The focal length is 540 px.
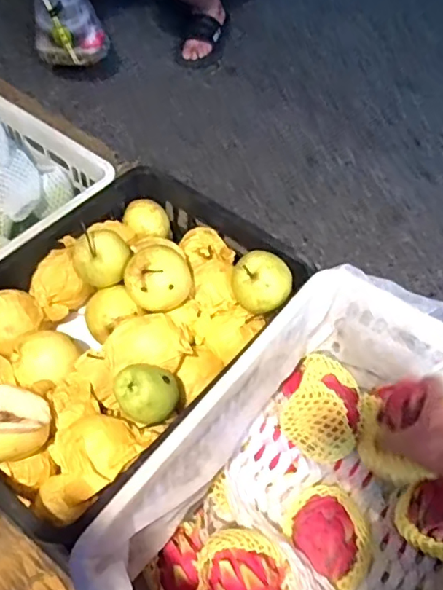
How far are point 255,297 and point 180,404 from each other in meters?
0.17

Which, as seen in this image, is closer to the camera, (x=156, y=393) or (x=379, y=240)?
(x=156, y=393)

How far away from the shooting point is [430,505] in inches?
23.66

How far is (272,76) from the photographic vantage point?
1.78 meters

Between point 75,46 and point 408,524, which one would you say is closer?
point 408,524

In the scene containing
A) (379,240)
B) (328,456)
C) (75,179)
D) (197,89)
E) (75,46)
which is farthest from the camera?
(197,89)

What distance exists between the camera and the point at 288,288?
0.71 meters

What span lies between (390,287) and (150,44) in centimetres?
150.4

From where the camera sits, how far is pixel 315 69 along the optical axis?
183.8 cm

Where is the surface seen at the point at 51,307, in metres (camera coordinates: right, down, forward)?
(-0.240, 0.017, 0.754)

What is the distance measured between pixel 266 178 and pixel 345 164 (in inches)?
9.14

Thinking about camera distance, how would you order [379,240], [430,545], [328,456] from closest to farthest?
[430,545]
[328,456]
[379,240]

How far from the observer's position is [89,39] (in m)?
1.58

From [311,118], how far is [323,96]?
0.12m

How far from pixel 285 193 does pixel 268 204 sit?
2.59 inches

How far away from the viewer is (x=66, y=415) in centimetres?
62.0

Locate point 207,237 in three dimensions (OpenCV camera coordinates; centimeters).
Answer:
(-2.2, -8.3, 81.5)

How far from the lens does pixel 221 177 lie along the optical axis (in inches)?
58.81

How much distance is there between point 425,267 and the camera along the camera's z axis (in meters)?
1.33

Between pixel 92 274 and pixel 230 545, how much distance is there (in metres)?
0.38

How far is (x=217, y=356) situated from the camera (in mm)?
723

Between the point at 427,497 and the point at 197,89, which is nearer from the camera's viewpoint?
the point at 427,497

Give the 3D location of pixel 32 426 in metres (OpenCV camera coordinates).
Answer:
(-0.205, 0.143, 0.566)
